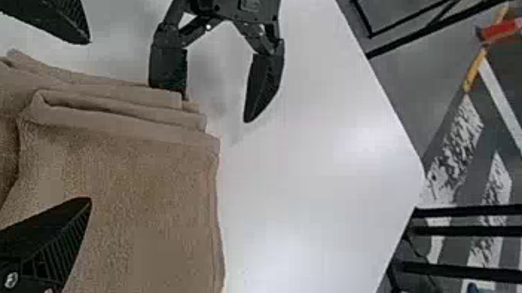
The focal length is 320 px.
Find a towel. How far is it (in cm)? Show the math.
Position in the image: (118, 158)
Endpoints: (8, 194), (214, 194)
Apparent span = 214 - 8 = 206 px
Real span ≈ 16.4 cm
Distance = focal length · real span / apparent span = 320 · 16.4 / 206 = 25.5 cm
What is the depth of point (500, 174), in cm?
349.5
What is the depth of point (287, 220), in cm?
39.7
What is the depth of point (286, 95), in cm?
46.1
